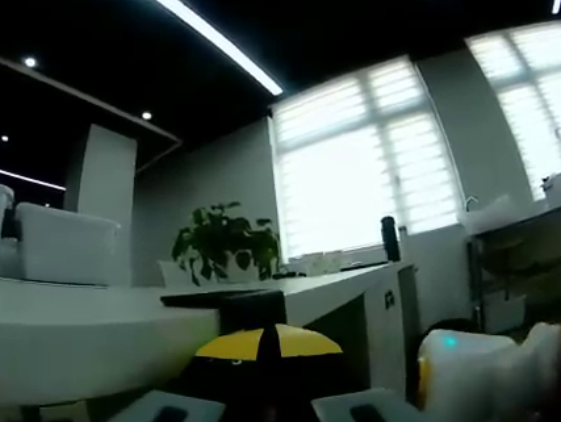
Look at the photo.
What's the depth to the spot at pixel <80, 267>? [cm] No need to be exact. 77 centimeters
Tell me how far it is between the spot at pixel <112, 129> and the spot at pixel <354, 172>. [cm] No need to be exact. 336 centimeters
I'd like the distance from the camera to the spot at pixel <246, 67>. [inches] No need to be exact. 95 inches
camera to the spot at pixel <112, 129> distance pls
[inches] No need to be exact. 133 inches
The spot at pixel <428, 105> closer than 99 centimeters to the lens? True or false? False
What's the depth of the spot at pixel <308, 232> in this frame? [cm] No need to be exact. 297 centimeters
